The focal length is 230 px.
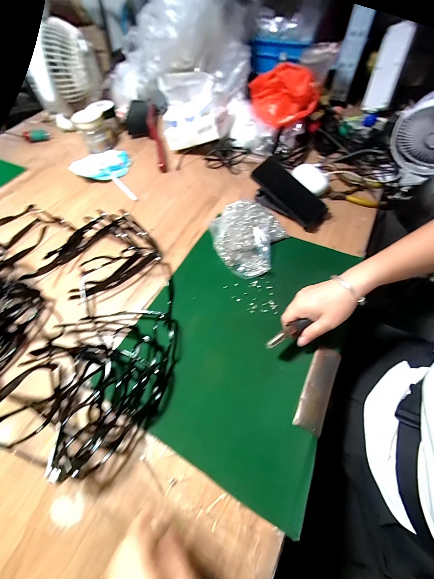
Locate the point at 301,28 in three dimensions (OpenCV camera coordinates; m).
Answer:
(0.324, -0.999, 0.877)

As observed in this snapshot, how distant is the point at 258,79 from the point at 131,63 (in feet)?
1.531

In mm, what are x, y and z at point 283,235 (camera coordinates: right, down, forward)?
(136, -110, 467)

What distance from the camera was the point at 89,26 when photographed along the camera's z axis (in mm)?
1173

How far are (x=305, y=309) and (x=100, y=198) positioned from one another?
1.904 feet

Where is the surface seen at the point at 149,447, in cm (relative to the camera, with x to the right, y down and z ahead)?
(-8.9, 21.1, 30.6)

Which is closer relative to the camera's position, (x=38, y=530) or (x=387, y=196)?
(x=38, y=530)

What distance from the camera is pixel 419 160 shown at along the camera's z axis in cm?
54.3

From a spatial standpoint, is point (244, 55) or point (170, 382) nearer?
point (170, 382)

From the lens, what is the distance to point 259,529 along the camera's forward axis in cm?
26.0

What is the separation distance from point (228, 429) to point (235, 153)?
24.54 inches

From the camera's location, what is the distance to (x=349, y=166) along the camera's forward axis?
583 mm

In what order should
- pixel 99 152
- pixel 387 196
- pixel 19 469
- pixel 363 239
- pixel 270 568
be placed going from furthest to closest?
1. pixel 99 152
2. pixel 387 196
3. pixel 363 239
4. pixel 19 469
5. pixel 270 568

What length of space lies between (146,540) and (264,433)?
16.3 centimetres

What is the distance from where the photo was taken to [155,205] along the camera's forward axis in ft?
1.851

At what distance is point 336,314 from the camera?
307mm

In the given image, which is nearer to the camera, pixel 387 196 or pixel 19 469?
pixel 19 469

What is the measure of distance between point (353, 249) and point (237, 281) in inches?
9.42

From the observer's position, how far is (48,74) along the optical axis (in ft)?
2.170

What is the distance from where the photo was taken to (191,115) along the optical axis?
0.626 meters

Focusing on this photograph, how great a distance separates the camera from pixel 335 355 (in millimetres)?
345

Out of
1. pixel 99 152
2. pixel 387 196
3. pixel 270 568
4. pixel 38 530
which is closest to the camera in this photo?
pixel 270 568

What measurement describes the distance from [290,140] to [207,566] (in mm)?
853
